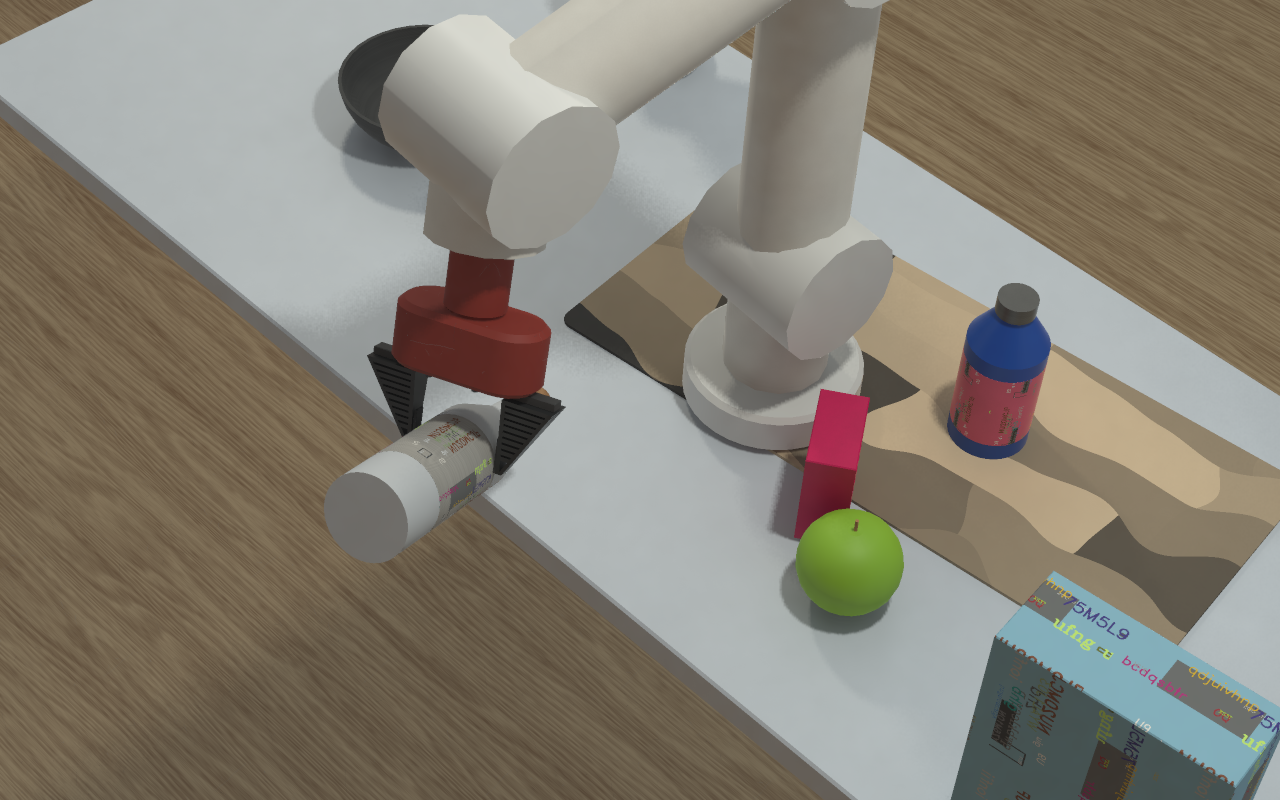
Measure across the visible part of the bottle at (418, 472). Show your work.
True size ≈ 5.8 cm
Edge pixels: (398, 440), (448, 517)
Size in the image = √((448 - 398)² + (517 - 440)²) = 92 px
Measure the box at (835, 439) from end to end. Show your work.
True size ≈ 8.8 cm
Edge pixels: (822, 515), (844, 393)
Size in the image = √((844 - 822)² + (515 - 393)²) = 124 px
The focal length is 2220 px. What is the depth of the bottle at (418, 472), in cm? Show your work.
Depth = focal length · true size / size in the image = 2220 · 5.8 / 92 = 140.0 cm
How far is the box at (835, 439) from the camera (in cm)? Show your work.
Depth = focal length · true size / size in the image = 2220 · 8.8 / 124 = 157.5 cm
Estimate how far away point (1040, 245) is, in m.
1.826
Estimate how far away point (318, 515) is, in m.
2.650
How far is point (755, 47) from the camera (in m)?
1.457
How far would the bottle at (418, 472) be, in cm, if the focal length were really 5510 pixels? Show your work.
Depth = focal length · true size / size in the image = 5510 · 5.8 / 92 = 347.4 cm
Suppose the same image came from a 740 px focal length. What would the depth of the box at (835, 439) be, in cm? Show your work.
Depth = focal length · true size / size in the image = 740 · 8.8 / 124 = 52.5 cm
